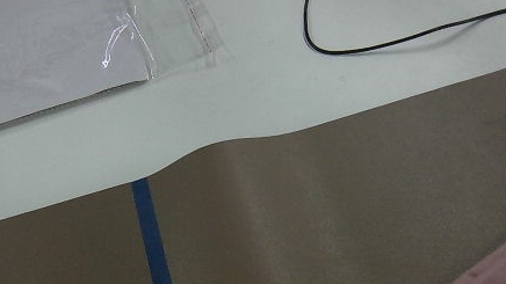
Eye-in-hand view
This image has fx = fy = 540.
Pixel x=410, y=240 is 0.0 cm above the table.
